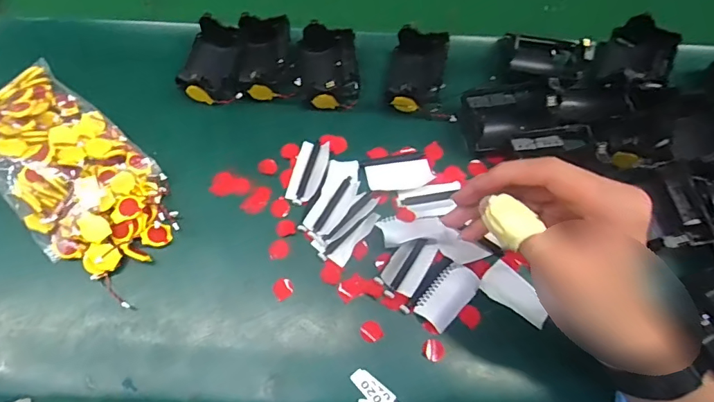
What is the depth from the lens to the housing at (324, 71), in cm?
42.0
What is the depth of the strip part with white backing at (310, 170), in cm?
39.4
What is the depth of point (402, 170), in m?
0.400
